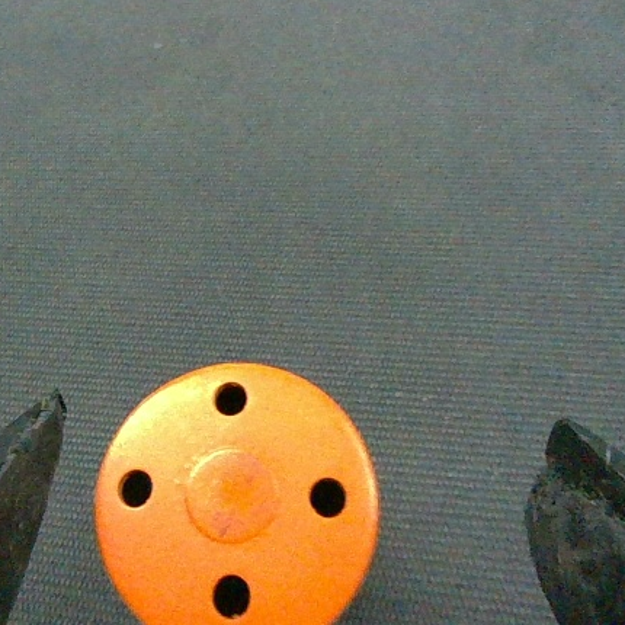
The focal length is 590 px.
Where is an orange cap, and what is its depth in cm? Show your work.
Location: (237, 497)
Edge pixels: (96, 494), (377, 494)
Apparent span = 377 − 96 = 281 px
Real span ≈ 4.6 cm
Distance = focal length × real span / apparent span = 590 × 4.6 / 281 = 9.7 cm
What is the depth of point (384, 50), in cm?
26.8
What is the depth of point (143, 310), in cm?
20.6
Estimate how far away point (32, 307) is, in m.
0.212
